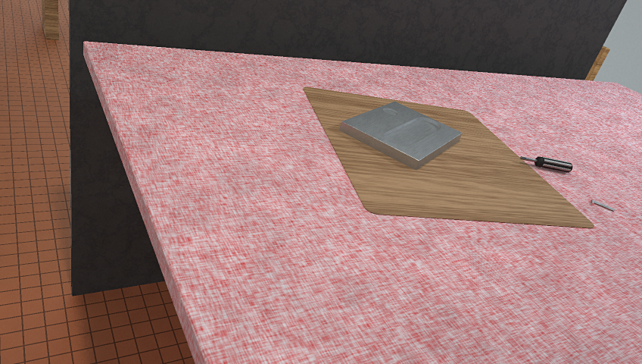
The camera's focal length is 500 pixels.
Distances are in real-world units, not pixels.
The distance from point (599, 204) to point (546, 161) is 12.1 cm.
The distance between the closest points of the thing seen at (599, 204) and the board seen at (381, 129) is 24.9 cm.
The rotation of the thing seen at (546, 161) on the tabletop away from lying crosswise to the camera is 3°.
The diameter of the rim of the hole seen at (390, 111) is 3.2 cm.
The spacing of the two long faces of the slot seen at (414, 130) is 5.1 cm.
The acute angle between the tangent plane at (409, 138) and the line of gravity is 90°.
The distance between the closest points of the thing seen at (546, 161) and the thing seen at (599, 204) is 9.1 cm.
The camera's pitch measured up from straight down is 61°.
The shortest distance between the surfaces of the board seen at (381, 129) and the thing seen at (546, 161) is 11.5 cm.
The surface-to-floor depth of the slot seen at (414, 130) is 0.7 cm.
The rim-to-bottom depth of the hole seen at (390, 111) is 0.3 cm.
